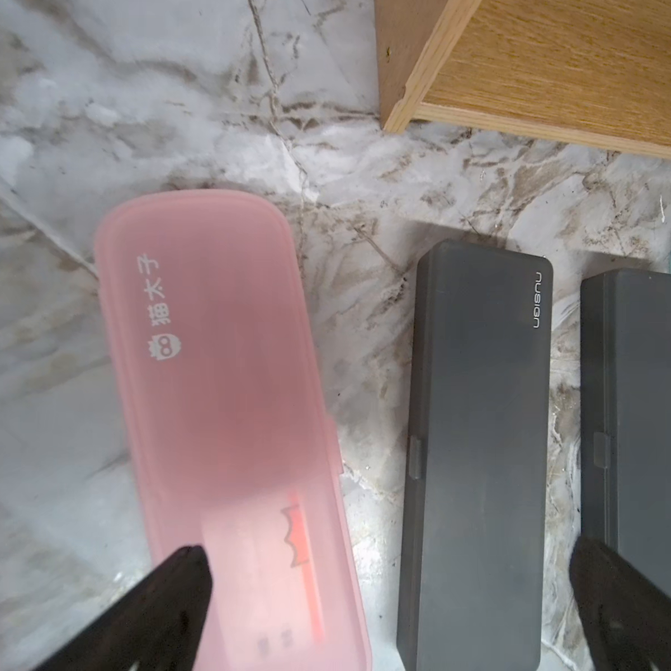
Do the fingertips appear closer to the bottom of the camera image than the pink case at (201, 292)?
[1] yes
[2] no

1

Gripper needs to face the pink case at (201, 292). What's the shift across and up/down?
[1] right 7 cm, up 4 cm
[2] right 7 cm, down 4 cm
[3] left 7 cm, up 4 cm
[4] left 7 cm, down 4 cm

3

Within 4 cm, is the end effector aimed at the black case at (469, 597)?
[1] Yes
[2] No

2

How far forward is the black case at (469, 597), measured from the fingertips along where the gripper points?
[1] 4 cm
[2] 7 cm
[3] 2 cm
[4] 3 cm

1

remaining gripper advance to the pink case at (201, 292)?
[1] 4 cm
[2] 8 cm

2

